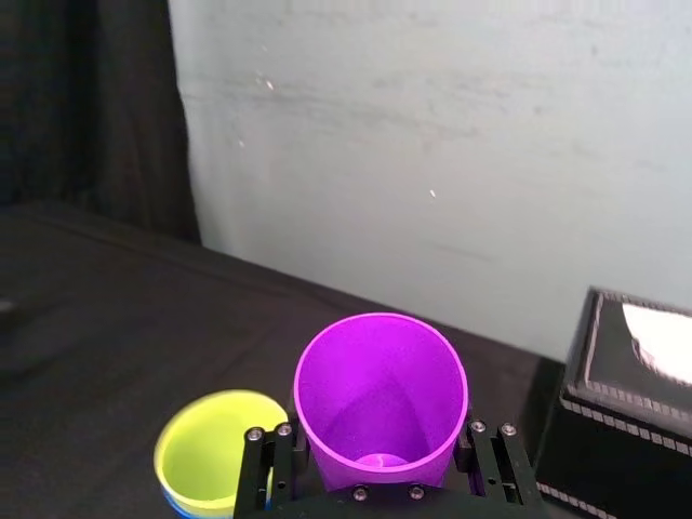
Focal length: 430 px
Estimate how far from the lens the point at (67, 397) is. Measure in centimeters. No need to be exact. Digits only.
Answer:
35
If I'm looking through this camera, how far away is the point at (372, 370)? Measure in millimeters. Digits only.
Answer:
185
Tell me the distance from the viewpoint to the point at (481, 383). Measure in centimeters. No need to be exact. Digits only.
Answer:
37
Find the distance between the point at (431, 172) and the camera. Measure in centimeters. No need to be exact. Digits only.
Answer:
65
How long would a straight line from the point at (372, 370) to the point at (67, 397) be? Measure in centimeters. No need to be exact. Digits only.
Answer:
30
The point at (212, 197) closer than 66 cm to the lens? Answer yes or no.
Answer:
no
